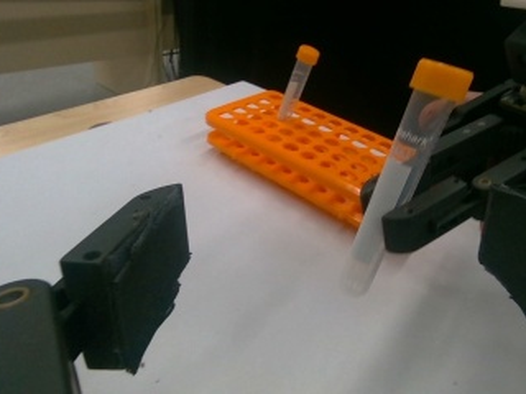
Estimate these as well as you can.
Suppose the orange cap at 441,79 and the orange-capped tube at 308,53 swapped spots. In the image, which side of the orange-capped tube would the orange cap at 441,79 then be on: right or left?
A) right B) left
B
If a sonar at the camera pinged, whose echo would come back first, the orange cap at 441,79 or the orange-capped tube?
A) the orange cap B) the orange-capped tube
A
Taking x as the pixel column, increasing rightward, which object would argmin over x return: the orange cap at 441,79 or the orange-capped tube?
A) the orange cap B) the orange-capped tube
B
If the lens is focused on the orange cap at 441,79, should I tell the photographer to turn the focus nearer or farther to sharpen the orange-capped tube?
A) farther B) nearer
A
